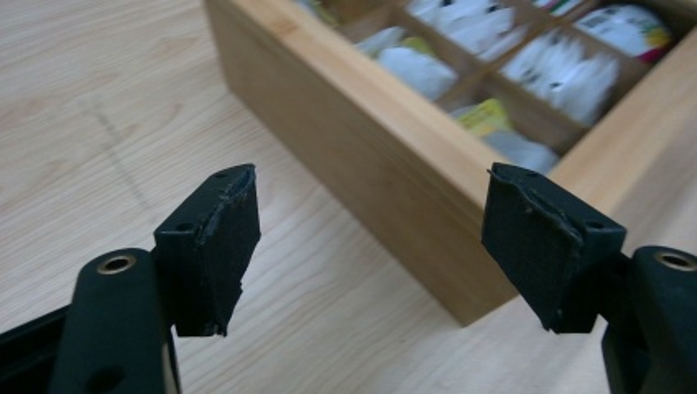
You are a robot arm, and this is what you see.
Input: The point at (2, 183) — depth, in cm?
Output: I'd estimate 21.3 cm.
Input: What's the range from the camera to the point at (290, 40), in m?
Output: The depth is 0.164 m.
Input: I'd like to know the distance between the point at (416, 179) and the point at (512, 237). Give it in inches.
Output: roughly 2.3 in
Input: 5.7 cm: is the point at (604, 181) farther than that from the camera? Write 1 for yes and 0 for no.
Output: 1
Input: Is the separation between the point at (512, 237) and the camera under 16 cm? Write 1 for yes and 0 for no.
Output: 1
